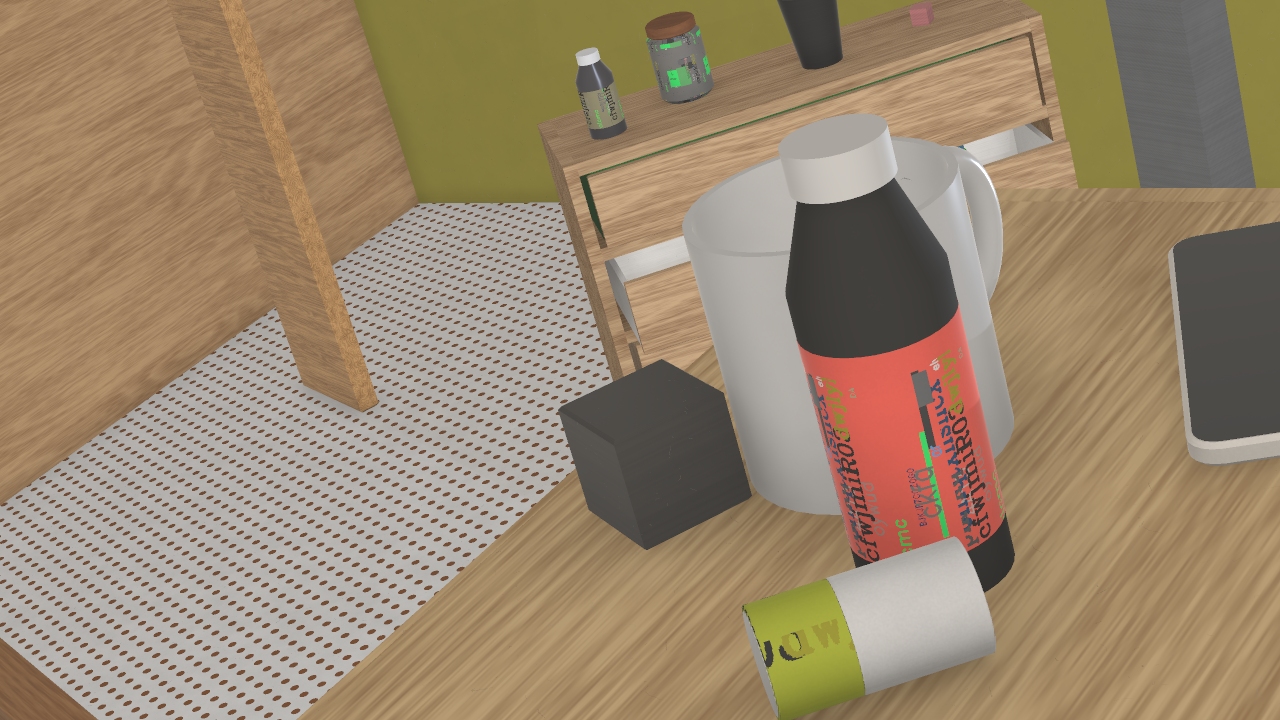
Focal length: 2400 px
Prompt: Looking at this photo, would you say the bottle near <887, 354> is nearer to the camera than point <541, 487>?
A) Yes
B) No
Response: A)

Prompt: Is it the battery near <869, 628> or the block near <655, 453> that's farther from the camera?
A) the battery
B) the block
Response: B)

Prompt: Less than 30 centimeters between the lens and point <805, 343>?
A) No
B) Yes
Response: A)

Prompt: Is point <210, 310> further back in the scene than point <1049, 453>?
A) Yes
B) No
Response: A)

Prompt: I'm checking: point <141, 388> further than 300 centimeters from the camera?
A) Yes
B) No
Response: A)

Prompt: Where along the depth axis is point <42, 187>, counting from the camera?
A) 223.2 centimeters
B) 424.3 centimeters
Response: B)

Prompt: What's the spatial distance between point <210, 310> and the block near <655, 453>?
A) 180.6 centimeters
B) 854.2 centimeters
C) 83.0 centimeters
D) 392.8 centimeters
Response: D)

